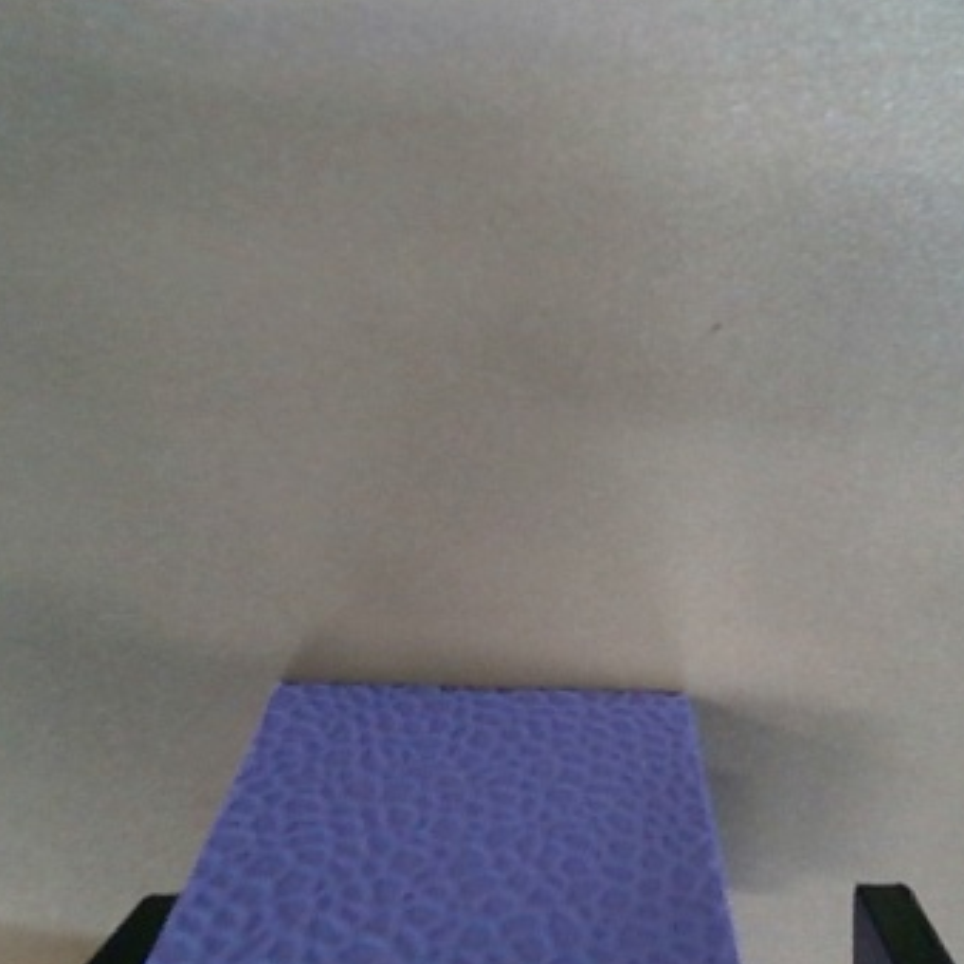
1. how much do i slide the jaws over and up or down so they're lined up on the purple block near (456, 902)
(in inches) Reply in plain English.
It needs 0.2 inches left and 0.9 inches up.
